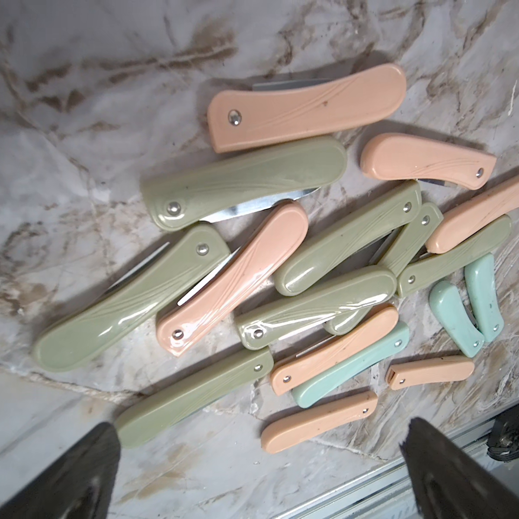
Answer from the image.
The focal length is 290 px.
Q: Were the sage-green fruit knife @ (152,285) and the sage green knife @ (383,215) swapped, would the camera then see the sage green knife @ (383,215) to the left or right of the sage-green fruit knife @ (152,285)?
A: left
Q: Viewing this image upside down (turned, not mirrored), which side of the sage-green fruit knife @ (152,285) is the sage green knife @ (383,215) on, left or right?
A: left
